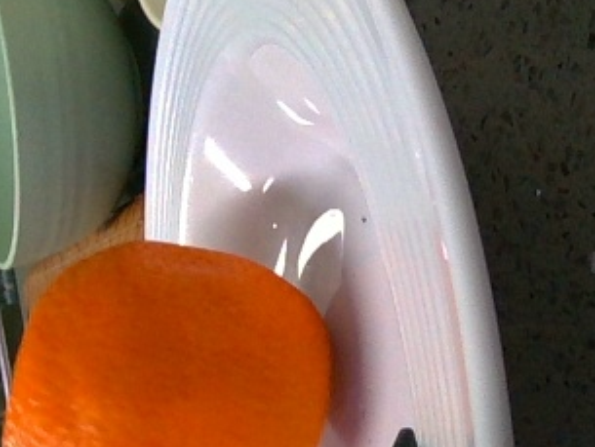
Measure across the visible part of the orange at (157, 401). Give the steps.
Real size ≈ 6.0 cm
Edge pixels: (15, 375), (320, 431)
Apparent size = sqrt((320 - 15)^2 + (431 - 375)^2) = 310 px
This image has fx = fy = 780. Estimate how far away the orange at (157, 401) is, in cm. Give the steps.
Depth = focal length * real size / apparent size = 780 * 6.0 / 310 = 15.1 cm
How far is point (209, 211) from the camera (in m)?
0.21
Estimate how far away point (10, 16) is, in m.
0.26
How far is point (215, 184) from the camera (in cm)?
20.9
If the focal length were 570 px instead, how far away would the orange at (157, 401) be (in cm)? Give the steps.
Depth = focal length * real size / apparent size = 570 * 6.0 / 310 = 11.0 cm
